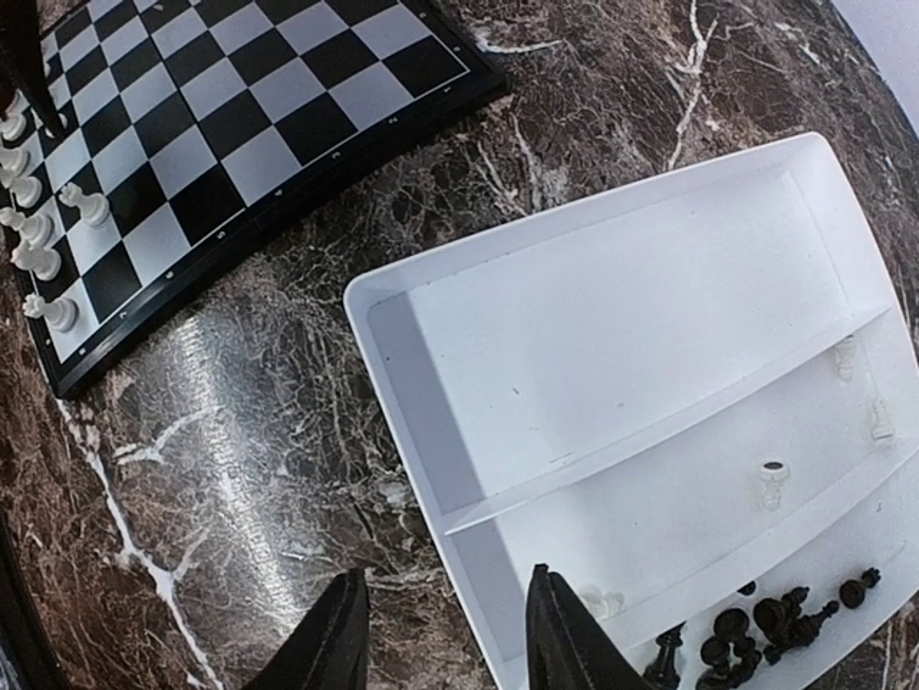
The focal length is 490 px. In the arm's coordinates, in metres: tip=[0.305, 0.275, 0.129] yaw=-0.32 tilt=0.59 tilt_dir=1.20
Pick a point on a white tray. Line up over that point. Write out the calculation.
White tray: pixel (592, 367)
Where the gripper would land: (441, 514)
Gap right in the picture ≈ 0.068 m
Gap up in the picture ≈ 0.059 m
Picture right, in the arm's axes = (cos(yaw), sin(yaw)) = (cos(-0.32), sin(-0.32)) = (0.949, -0.315)
Picture up, in the arm's axes = (-sin(yaw), cos(yaw)) = (0.315, 0.949)
Move = gap right × picture right + gap up × picture up = 0.068 × (0.949, -0.315) + 0.059 × (0.315, 0.949) = (0.083, 0.035) m
Goal = tip + move = (0.305, 0.275) + (0.083, 0.035) = (0.388, 0.310) m
Length of the move = √(0.083² + 0.035²) = 0.090 m
Lined up already (within 0.02 m)? 0.090 ≥ 0.02, so no
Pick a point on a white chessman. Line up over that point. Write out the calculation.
White chessman: pixel (94, 207)
Where the gripper would land: (441, 514)
Gap right in the picture ≈ -0.179 m
Gap up in the picture ≈ 0.140 m
Picture right, in the arm's axes = (cos(yaw), sin(yaw)) = (cos(-0.32), sin(-0.32)) = (0.949, -0.315)
Picture up, in the arm's axes = (-sin(yaw), cos(yaw)) = (0.315, 0.949)
Move = gap right × picture right + gap up × picture up = -0.179 × (0.949, -0.315) + 0.140 × (0.315, 0.949) = (-0.126, 0.189) m
Goal = tip + move = (0.305, 0.275) + (-0.126, 0.189) = (0.179, 0.464) m
Length of the move = √((-0.126)² + 0.189²) = 0.227 m
Lined up already (within 0.02 m)? 0.227 ≥ 0.02, so no
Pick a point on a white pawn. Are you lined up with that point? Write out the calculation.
White pawn: pixel (36, 259)
Where the gripper would land: (441, 514)
Gap right in the picture ≈ -0.208 m
Gap up in the picture ≈ 0.111 m
Picture right, in the arm's axes = (cos(yaw), sin(yaw)) = (cos(-0.32), sin(-0.32)) = (0.949, -0.315)
Picture up, in the arm's axes = (-sin(yaw), cos(yaw)) = (0.315, 0.949)
Move = gap right × picture right + gap up × picture up = -0.208 × (0.949, -0.315) + 0.111 × (0.315, 0.949) = (-0.162, 0.171) m
Goal = tip + move = (0.305, 0.275) + (-0.162, 0.171) = (0.143, 0.446) m
Length of the move = √((-0.162)² + 0.171²) = 0.236 m
Lined up (within 0.02 m)? 0.236 ≥ 0.02, so no
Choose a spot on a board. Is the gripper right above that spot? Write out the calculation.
Board: pixel (221, 115)
Where the gripper would land: (441, 514)
Gap right in the picture ≈ -0.112 m
Gap up in the picture ≈ 0.187 m
Picture right, in the arm's axes = (cos(yaw), sin(yaw)) = (cos(-0.32), sin(-0.32)) = (0.949, -0.315)
Picture up, in the arm's axes = (-sin(yaw), cos(yaw)) = (0.315, 0.949)
Move = gap right × picture right + gap up × picture up = -0.112 × (0.949, -0.315) + 0.187 × (0.315, 0.949) = (-0.047, 0.213) m
Goal = tip + move = (0.305, 0.275) + (-0.047, 0.213) = (0.258, 0.488) m
Length of the move = √((-0.047)² + 0.213²) = 0.218 m
Lined up (within 0.02 m)? 0.218 ≥ 0.02, so no
